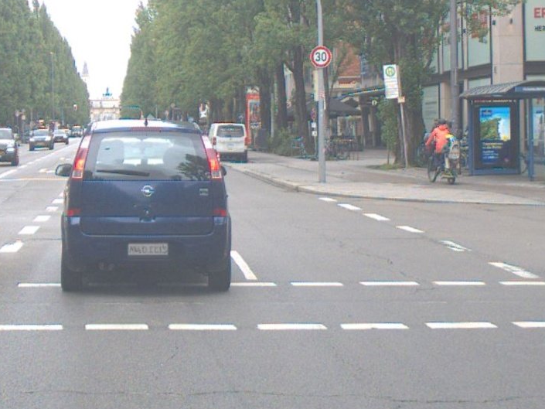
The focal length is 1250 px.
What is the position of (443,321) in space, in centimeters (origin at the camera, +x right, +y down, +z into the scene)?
(141, 92, 1075)

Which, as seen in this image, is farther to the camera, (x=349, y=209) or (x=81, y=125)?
(x=349, y=209)

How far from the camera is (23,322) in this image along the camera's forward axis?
33.9 ft

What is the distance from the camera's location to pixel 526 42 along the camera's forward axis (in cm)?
5746

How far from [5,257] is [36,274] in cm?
198

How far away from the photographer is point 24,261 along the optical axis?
15.0 metres

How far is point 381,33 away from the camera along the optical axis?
153 feet

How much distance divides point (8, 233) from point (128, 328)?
389 inches

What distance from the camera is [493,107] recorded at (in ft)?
128

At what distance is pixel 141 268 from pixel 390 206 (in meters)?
16.0

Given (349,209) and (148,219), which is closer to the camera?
(148,219)

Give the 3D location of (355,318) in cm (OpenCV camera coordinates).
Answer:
(68, 90, 1058)

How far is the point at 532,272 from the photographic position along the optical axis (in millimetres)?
14343

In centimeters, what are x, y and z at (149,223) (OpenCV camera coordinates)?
(-113, 17, 1143)

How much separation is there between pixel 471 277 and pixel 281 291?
2.47 meters

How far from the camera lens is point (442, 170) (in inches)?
1394

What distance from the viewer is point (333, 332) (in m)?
10.1

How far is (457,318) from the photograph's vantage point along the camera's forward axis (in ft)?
35.4

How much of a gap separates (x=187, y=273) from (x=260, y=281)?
1.24m

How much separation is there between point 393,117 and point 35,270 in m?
32.2
